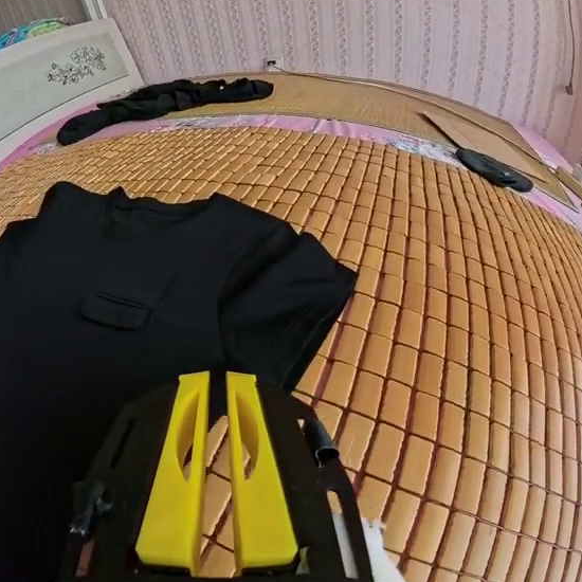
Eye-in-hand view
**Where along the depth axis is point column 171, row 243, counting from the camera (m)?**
~0.325m.

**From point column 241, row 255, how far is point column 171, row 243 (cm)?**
~8.7cm.

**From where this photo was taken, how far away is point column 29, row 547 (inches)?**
~3.7in.

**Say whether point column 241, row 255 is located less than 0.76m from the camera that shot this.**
Yes.

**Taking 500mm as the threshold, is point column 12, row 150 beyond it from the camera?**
Yes.

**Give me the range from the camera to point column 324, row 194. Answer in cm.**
~41.7cm.

